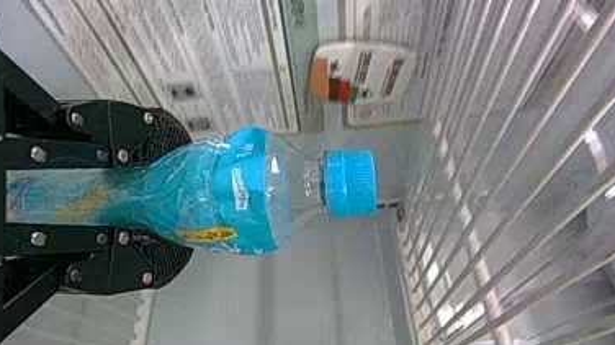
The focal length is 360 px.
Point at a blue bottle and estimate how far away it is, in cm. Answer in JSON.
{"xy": [224, 197], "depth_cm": 11.4}
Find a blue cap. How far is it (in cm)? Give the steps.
Location: (349, 165)
Endpoints: (326, 183), (375, 183)
Apparent size = 375 - 326 = 49 px
Actual size ≈ 1.6 cm
Depth = focal length * actual size / apparent size = 360 * 1.6 / 49 = 11.8 cm
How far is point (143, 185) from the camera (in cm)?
12.9
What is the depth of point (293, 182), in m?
0.118
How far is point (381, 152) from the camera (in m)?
0.322
